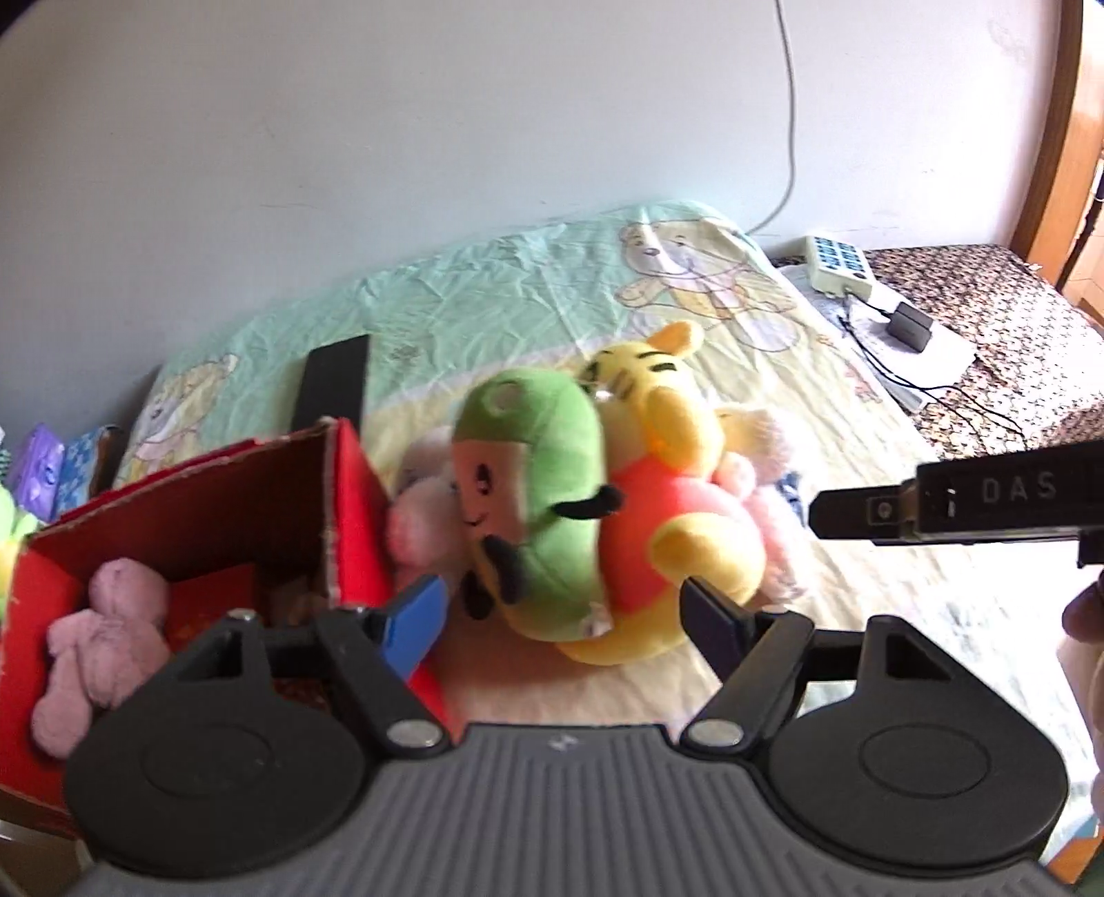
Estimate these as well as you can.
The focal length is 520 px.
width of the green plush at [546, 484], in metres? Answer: 0.068 metres
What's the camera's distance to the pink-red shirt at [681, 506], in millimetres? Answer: 234 millimetres
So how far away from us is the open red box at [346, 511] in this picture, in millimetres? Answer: 246 millimetres
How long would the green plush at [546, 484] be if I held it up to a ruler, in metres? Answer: 0.125 metres
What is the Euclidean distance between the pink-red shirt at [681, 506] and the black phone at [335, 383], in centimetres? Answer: 38.1 centimetres
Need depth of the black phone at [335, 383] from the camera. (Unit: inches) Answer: 18.6 inches
